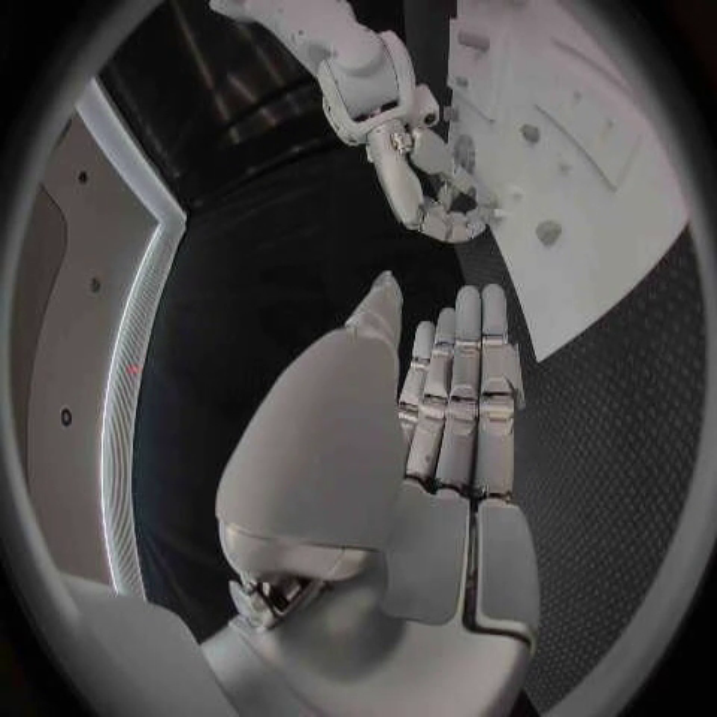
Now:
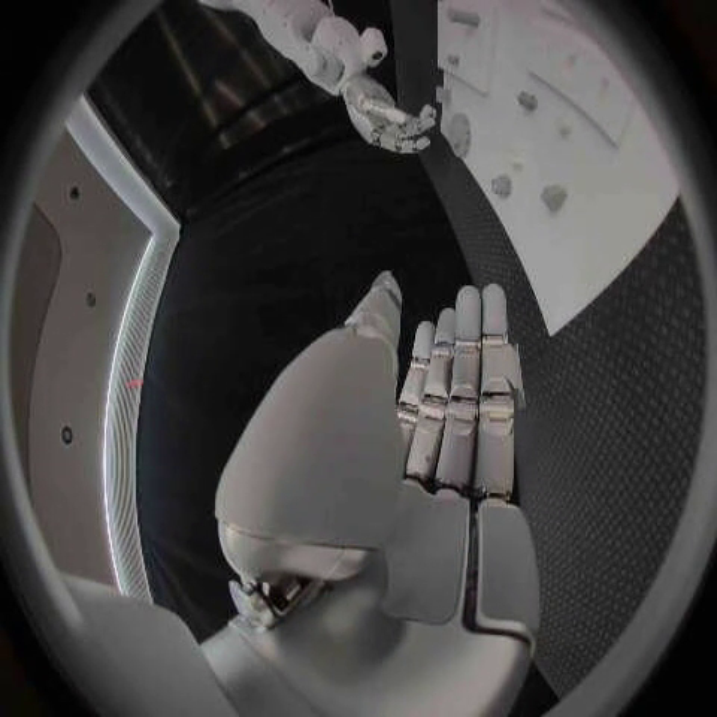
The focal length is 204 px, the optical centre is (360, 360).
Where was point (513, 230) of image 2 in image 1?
[509, 257]
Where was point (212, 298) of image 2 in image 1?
[216, 292]
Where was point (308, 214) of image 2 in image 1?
[314, 216]
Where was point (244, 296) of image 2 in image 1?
[247, 294]
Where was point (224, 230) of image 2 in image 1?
[230, 226]
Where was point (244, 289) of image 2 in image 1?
[247, 286]
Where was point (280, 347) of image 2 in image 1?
[281, 347]
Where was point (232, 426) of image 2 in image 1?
[231, 421]
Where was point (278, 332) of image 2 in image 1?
[280, 332]
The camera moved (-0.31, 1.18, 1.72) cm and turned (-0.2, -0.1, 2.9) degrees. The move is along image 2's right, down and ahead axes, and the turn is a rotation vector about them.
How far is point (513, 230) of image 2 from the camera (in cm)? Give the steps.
Match in image 1: (509, 257)
Lens distortion: too large to triangulate
Estimated depth: about 19.4 cm
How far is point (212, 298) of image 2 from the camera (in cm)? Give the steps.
Match in image 1: (216, 292)
Lens distortion: too large to triangulate
Estimated depth: about 92.4 cm
